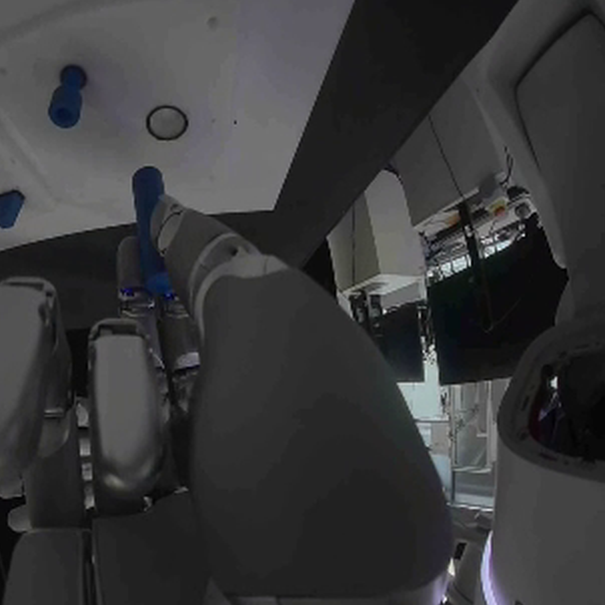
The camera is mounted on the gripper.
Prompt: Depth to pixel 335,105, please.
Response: Roughly 0.154 m.

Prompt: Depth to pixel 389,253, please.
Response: Roughly 1.618 m.

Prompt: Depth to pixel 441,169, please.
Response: Roughly 0.927 m.

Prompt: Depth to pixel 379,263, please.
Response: Roughly 1.553 m.

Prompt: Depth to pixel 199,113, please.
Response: Roughly 0.125 m.

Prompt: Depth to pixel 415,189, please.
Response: Roughly 1.050 m.

